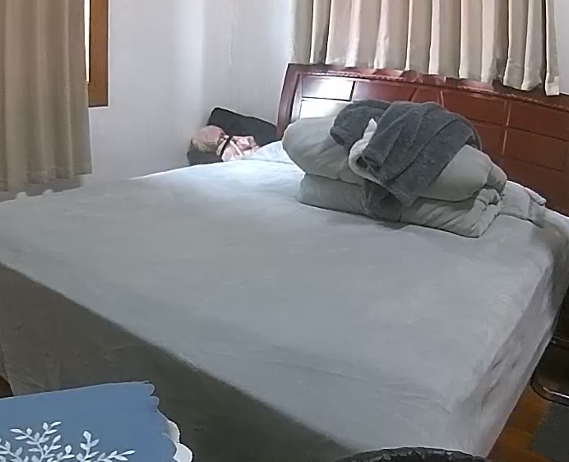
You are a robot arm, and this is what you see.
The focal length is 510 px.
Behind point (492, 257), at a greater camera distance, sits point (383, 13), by 3.7ft.
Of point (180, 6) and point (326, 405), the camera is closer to point (326, 405).
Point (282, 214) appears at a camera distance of 5.5ft.
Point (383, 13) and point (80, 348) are 7.5ft apart.
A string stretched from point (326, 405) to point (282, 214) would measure 3.4ft.
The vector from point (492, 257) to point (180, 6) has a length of 7.8ft.
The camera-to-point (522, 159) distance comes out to 7.3ft.
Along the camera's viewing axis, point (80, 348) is 3.2ft out.
